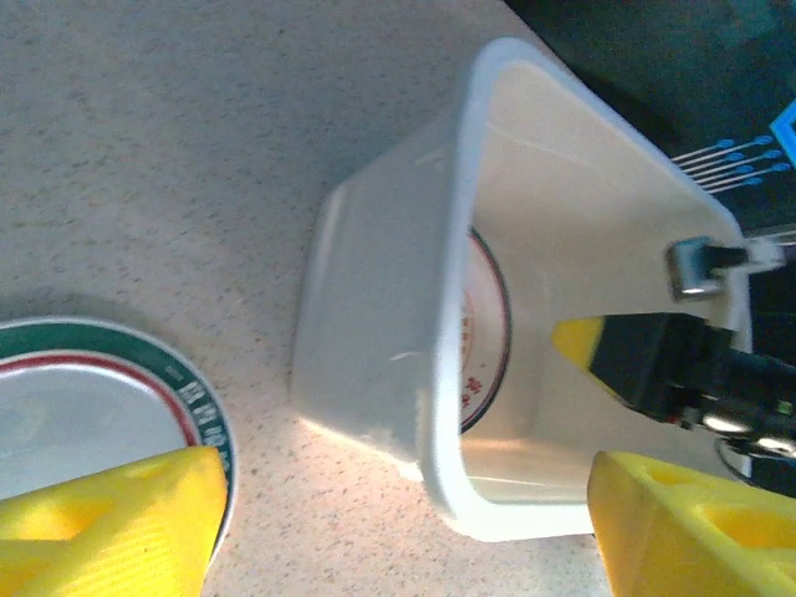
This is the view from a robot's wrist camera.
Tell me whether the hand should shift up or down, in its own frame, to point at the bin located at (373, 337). Down
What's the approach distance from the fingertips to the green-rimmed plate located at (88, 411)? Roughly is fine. 13 centimeters
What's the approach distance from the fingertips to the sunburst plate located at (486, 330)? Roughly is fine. 29 centimeters
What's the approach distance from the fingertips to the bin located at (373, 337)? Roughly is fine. 14 centimeters
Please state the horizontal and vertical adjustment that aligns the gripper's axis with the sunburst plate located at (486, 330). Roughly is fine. 7 centimeters right, then 14 centimeters down
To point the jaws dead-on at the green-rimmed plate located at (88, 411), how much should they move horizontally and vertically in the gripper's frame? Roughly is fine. 17 centimeters left, then 10 centimeters down
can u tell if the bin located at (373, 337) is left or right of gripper Left
